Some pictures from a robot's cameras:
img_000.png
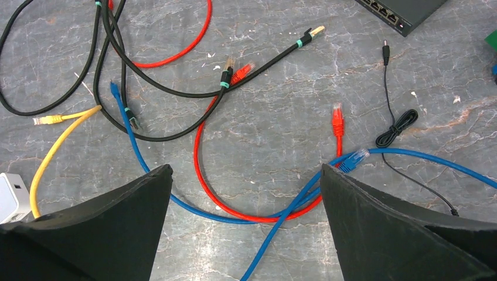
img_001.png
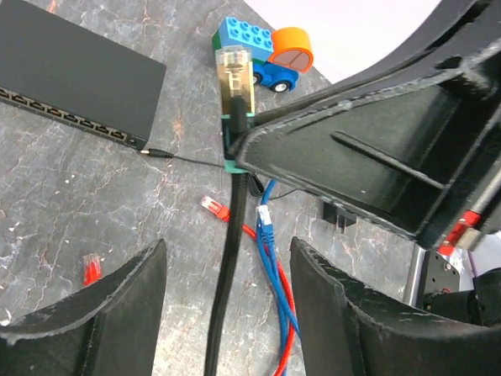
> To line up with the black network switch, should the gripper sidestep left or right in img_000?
Right
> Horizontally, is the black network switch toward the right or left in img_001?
Left
